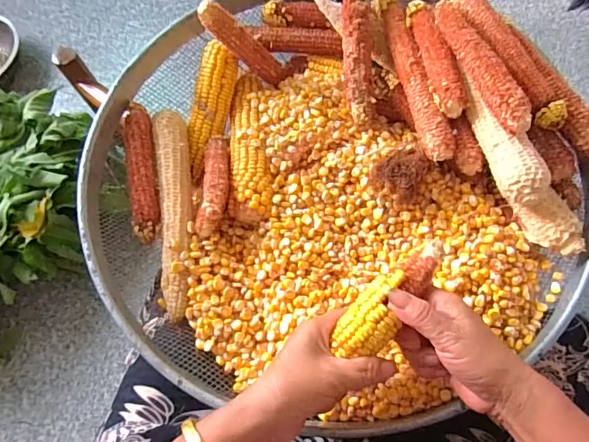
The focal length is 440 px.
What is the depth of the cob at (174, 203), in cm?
46.6
